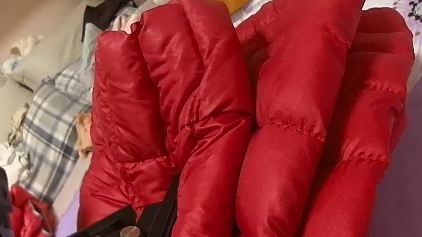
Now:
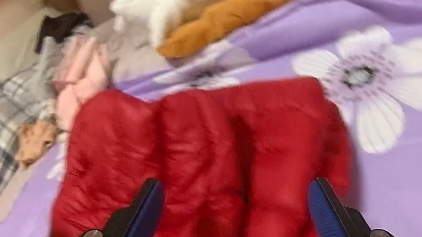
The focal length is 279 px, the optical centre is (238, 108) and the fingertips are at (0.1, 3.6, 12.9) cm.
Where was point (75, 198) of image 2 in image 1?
[103, 169]
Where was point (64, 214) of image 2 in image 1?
[93, 190]
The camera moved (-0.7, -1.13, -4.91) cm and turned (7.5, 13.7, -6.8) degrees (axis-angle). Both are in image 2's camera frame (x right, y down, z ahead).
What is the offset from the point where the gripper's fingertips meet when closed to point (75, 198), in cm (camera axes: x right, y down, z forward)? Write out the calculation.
In image 1: (103, 169)
Lens distortion: too large to triangulate
Estimated depth ≈ 19.2 cm
Right of the camera ≈ -13.5 cm
Down from the camera ≈ 7.4 cm
From the fingertips = (right, down, depth) - fingertips = (-13.5, 7.4, 19.2) - (0.1, 3.6, 12.9) = (-13.6, 3.8, 6.3) cm
Between the fingers? no
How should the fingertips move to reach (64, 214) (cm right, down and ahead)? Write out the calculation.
In image 1: (93, 190)
Lens distortion: too large to triangulate
Estimated depth ≈ 19.1 cm
Right of the camera ≈ -14.9 cm
Down from the camera ≈ 9.1 cm
From the fingertips = (right, down, depth) - fingertips = (-14.9, 9.1, 19.1) - (0.1, 3.6, 12.9) = (-15.0, 5.5, 6.2) cm
Between the fingers? no
